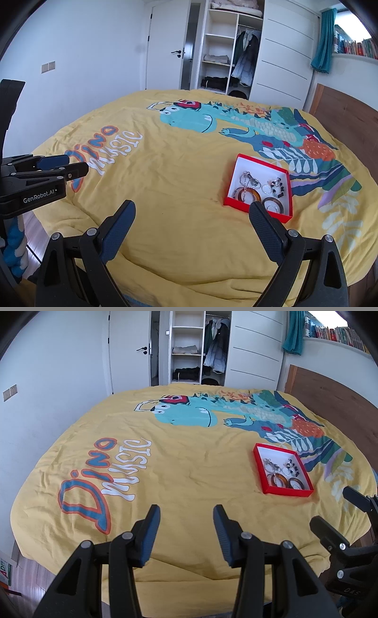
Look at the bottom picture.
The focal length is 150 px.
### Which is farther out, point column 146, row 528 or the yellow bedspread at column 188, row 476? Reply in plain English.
Of point column 146, row 528 and the yellow bedspread at column 188, row 476, the one sitting further away is the yellow bedspread at column 188, row 476.

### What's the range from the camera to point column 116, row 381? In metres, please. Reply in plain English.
The photo places point column 116, row 381 at a depth of 1.821 metres.

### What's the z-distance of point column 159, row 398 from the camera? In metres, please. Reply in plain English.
The depth of point column 159, row 398 is 0.908 metres.

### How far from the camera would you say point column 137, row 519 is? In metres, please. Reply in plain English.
In this image, the depth of point column 137, row 519 is roughly 0.299 metres.

